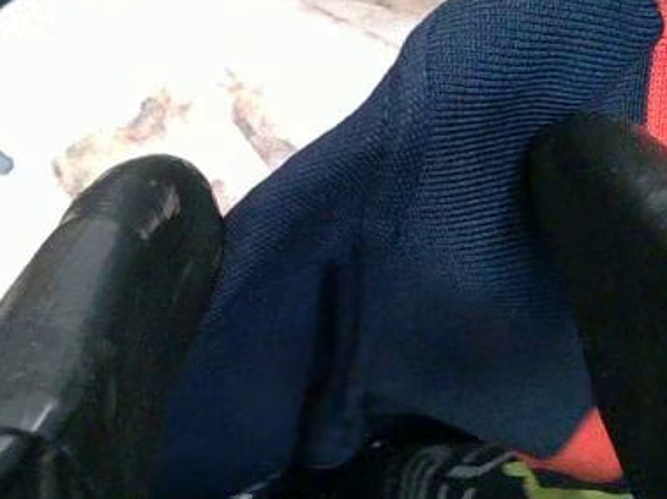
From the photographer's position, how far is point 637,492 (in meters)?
0.07

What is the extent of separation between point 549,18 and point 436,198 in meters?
0.03

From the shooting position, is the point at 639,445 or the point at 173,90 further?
the point at 173,90

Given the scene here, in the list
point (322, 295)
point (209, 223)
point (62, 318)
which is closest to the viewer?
point (62, 318)

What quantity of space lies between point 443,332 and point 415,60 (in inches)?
1.72

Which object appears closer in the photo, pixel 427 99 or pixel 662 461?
pixel 662 461

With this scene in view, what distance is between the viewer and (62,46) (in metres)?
0.99

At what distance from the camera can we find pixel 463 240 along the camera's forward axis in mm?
103

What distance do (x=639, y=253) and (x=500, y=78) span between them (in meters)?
0.03

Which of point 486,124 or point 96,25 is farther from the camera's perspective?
point 96,25

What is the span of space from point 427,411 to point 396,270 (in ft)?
0.12

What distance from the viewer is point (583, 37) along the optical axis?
3.83 inches

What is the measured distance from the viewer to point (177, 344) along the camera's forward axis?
77mm

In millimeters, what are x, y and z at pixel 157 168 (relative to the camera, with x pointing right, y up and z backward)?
(-22, 10, -86)

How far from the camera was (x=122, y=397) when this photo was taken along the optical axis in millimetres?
62

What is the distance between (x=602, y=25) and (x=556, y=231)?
2.9cm

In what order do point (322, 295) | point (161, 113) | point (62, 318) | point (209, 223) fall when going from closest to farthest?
point (62, 318) < point (209, 223) < point (322, 295) < point (161, 113)

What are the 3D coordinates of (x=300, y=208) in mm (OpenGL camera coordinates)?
(-5, 6, -104)

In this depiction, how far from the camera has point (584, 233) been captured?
8.7 cm

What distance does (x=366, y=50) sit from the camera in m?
1.06

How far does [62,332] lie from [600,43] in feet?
0.26

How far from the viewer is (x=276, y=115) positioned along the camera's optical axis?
0.99 meters

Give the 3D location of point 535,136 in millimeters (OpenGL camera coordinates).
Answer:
(27, 15, -99)
